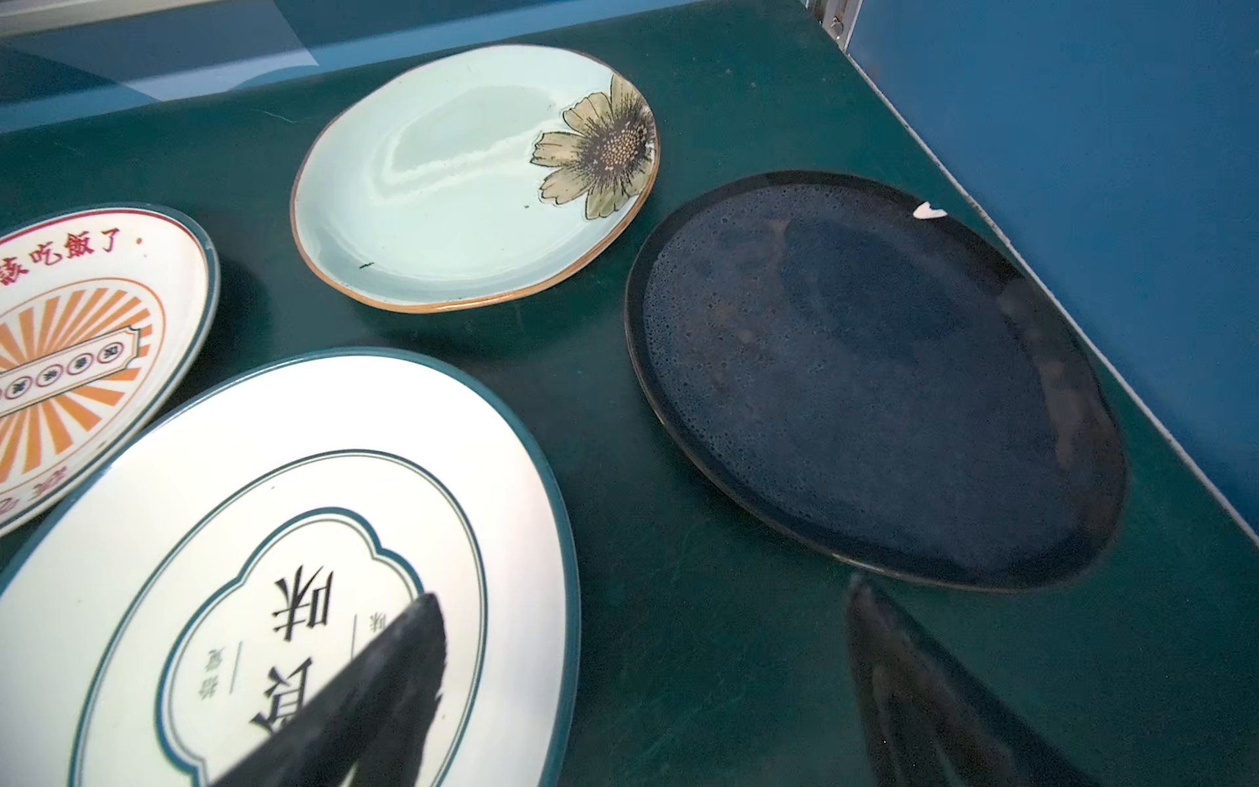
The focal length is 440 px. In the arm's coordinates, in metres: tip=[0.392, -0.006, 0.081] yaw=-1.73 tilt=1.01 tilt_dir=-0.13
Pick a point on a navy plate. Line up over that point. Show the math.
Navy plate: pixel (873, 381)
Going straight down, the gripper lands at: (637, 623)
Error right in the picture ≈ 0.102 m
Error up in the picture ≈ 0.084 m
Picture right, in the arm's axes = (cos(yaw), sin(yaw)) = (cos(-1.73), sin(-1.73)) = (-0.159, -0.987)
Picture up, in the arm's axes = (-sin(yaw), cos(yaw)) = (0.987, -0.159)
Move = error right × picture right + error up × picture up = 0.102 × (-0.159, -0.987) + 0.084 × (0.987, -0.159) = (0.067, -0.114) m
New position = tip + move = (0.392, -0.006) + (0.067, -0.114) = (0.459, -0.120) m
Distance to move = √(0.067² + (-0.114)²) = 0.132 m
Lined up to begin with (within 0.02 m)? 0.132 ≥ 0.02, so no
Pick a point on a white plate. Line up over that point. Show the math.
White plate: pixel (273, 558)
Going straight down, the gripper lands at: (637, 623)
Error right in the picture ≈ -0.139 m
Error up in the picture ≈ 0.021 m
Picture right, in the arm's axes = (cos(yaw), sin(yaw)) = (cos(-1.73), sin(-1.73)) = (-0.159, -0.987)
Picture up, in the arm's axes = (-sin(yaw), cos(yaw)) = (0.987, -0.159)
Move = error right × picture right + error up × picture up = -0.139 × (-0.159, -0.987) + 0.021 × (0.987, -0.159) = (0.043, 0.134) m
New position = tip + move = (0.392, -0.006) + (0.043, 0.134) = (0.435, 0.128) m
Distance to move = √(0.043² + 0.134²) = 0.141 m
Lined up to begin with (within 0.02 m)? 0.141 ≥ 0.02, so no
